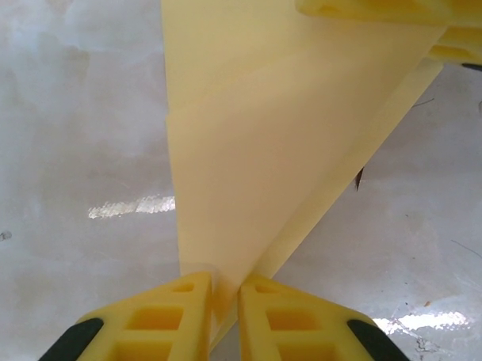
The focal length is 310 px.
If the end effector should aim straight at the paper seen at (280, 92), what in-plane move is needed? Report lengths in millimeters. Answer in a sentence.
Go 18 millimetres right and 51 millimetres up.
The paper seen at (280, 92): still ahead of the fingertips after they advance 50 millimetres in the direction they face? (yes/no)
no
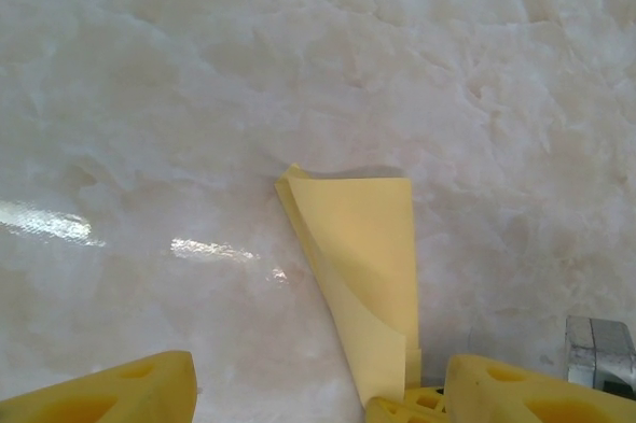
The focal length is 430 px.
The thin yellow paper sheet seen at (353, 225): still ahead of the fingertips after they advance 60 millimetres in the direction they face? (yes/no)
yes
